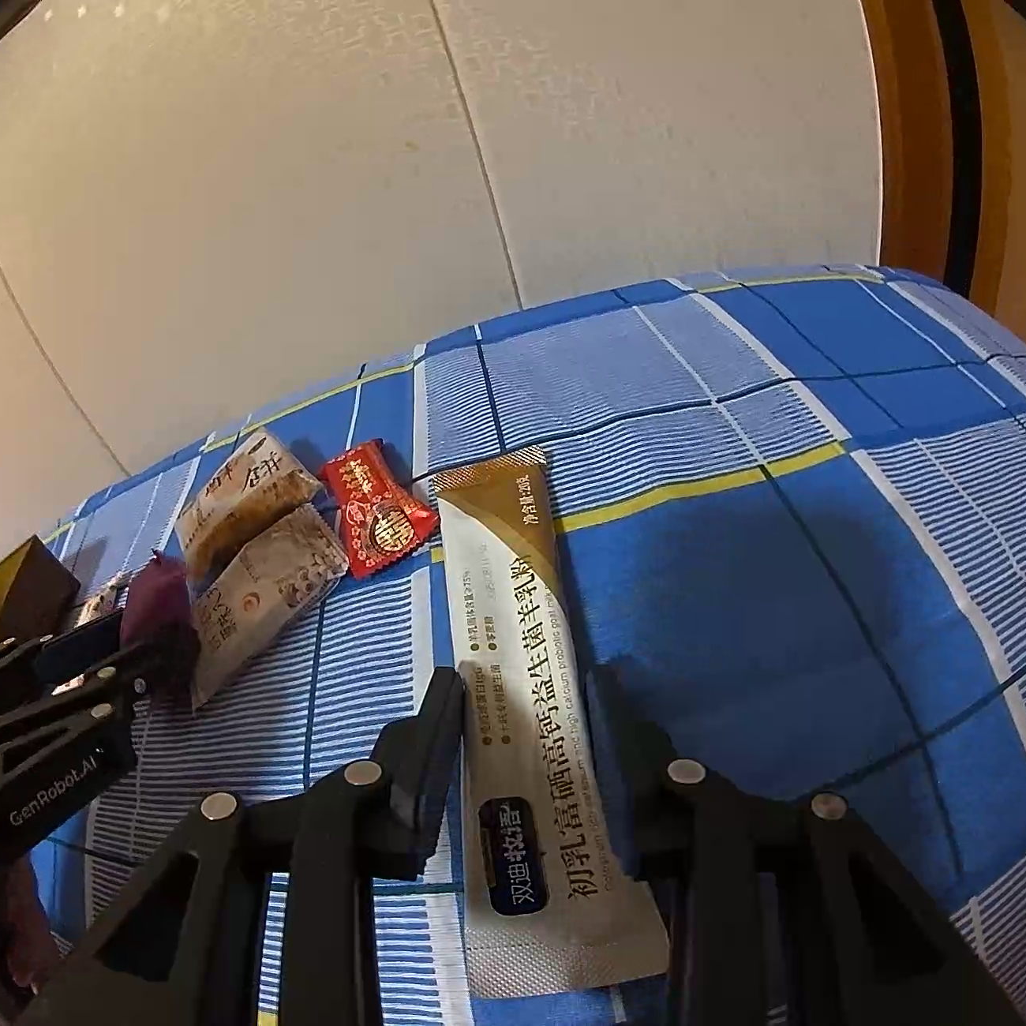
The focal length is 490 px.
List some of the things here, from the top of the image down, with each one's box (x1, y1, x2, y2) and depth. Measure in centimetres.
1. beige snack packet: [175, 429, 321, 584], 19.8 cm
2. red candy packet: [321, 440, 439, 579], 17.4 cm
3. beige snack packet: [434, 448, 668, 998], 8.8 cm
4. beige snack packet: [192, 504, 348, 709], 17.3 cm

